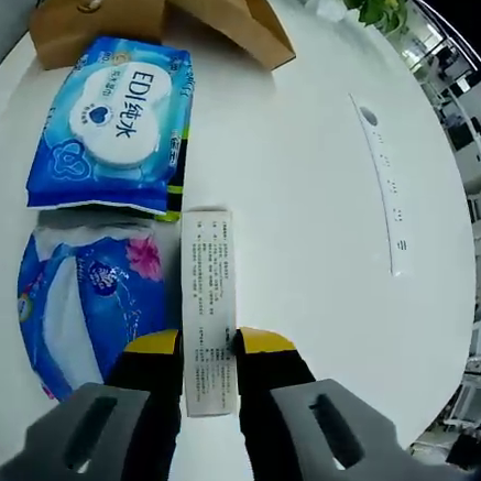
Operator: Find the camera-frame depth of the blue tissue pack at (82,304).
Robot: 0.105 metres
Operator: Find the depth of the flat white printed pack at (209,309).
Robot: 0.110 metres
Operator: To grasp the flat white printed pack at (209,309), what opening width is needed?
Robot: 0.027 metres
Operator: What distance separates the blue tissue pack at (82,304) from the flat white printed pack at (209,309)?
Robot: 0.068 metres
